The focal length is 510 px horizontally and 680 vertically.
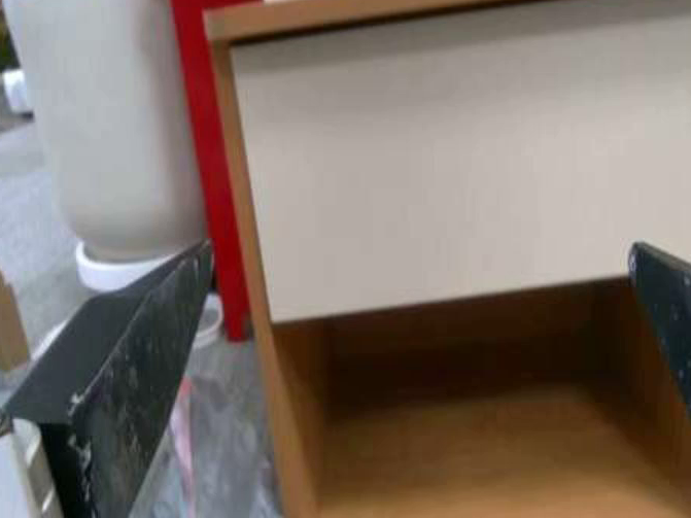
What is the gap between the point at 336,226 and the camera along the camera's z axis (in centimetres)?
34.4

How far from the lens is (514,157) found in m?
0.32

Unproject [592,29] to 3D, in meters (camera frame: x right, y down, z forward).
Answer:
(0.150, -0.105, 0.295)

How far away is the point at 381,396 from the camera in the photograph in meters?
0.64

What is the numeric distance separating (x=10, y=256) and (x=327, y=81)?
55.25 inches

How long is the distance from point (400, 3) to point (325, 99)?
64 mm

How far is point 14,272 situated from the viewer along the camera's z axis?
51.80 inches

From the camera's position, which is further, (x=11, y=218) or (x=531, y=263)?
(x=11, y=218)

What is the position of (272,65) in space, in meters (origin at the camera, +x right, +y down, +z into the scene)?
(-0.045, -0.089, 0.311)

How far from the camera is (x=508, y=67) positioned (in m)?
0.31

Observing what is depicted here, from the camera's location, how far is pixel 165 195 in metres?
0.96

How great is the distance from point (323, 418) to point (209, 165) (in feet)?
1.33

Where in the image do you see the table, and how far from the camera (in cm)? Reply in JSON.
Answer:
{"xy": [517, 133], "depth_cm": 31.9}

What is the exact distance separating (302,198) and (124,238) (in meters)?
0.74

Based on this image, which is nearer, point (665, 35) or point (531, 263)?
point (665, 35)

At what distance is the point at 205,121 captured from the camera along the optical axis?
2.661 feet

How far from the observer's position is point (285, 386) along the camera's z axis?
16.02 inches

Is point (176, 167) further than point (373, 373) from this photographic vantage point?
Yes
